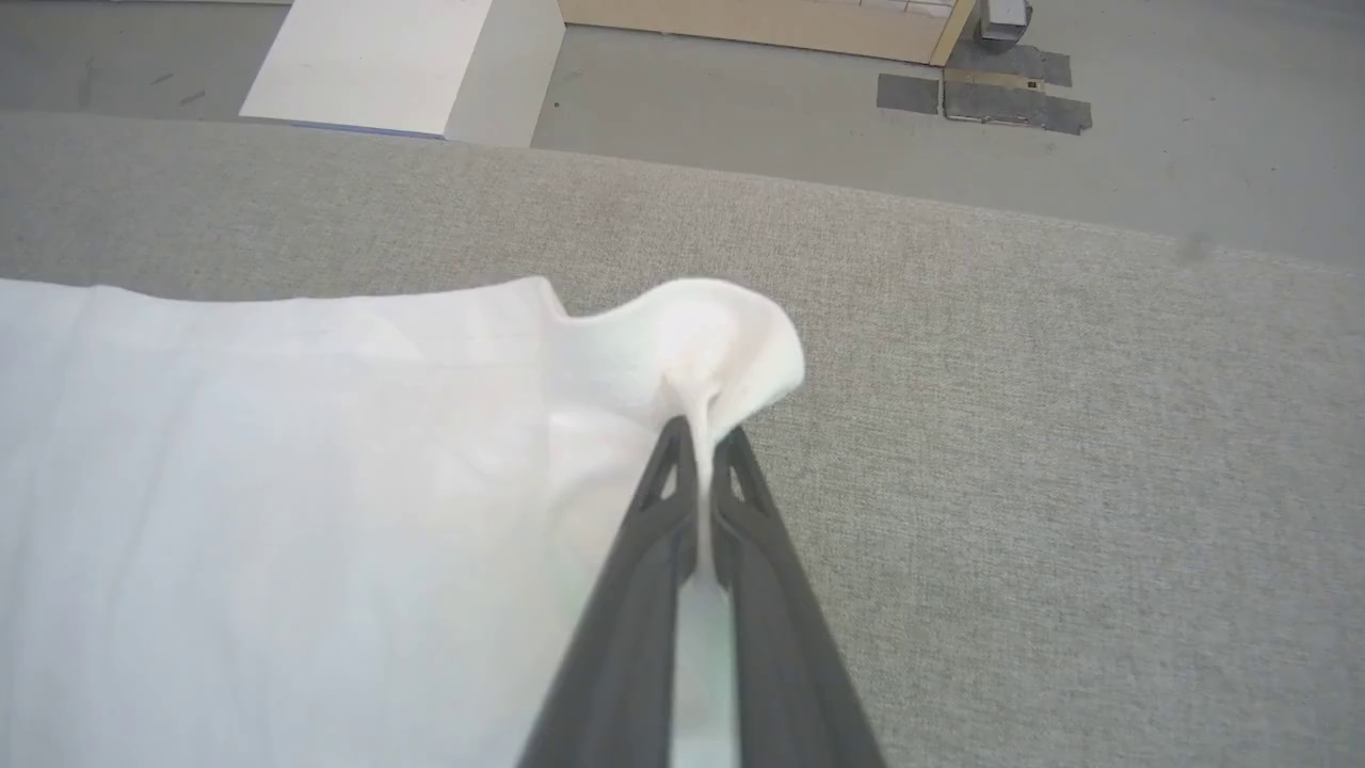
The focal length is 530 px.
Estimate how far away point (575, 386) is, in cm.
15.0
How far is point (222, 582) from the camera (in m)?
0.152
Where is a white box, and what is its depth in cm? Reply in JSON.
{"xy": [423, 67], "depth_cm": 48.8}
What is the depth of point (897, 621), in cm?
14.2
